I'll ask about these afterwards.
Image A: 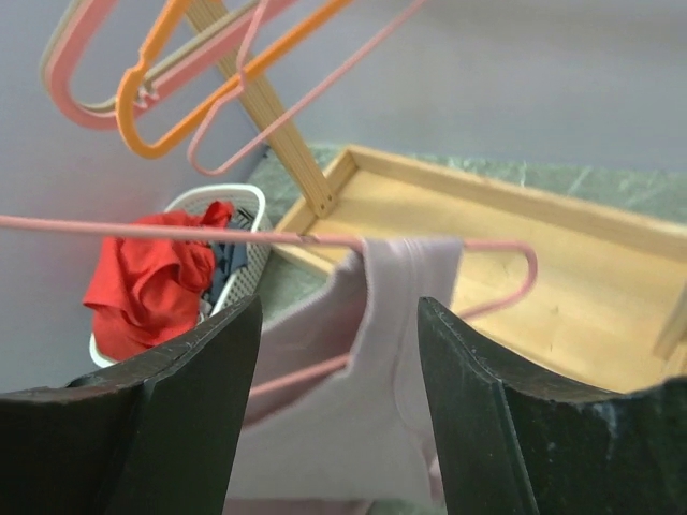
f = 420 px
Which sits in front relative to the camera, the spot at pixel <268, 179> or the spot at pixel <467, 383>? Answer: the spot at pixel <467, 383>
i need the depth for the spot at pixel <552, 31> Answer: 50.0cm
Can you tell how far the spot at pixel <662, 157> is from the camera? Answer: 55.9cm
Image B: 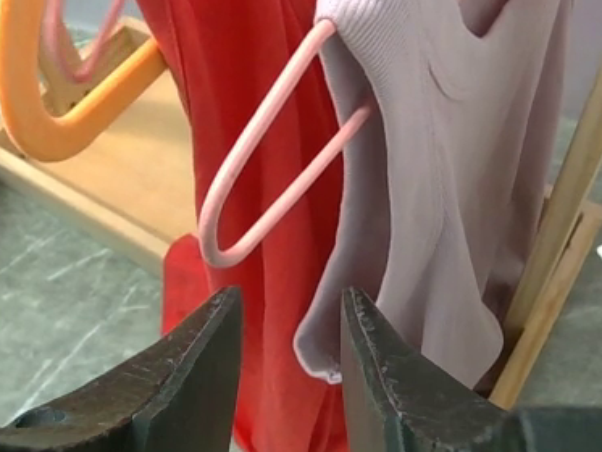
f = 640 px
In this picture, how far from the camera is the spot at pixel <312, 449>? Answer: 39.9cm
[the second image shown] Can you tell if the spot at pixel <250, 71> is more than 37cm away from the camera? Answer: no
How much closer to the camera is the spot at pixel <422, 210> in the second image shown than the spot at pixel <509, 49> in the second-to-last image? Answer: 32.5cm
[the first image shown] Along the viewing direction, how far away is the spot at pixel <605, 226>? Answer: 52.3cm
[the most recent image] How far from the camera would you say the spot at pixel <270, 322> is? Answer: 30.6cm
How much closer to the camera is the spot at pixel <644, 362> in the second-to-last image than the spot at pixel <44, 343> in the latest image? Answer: 12.0cm
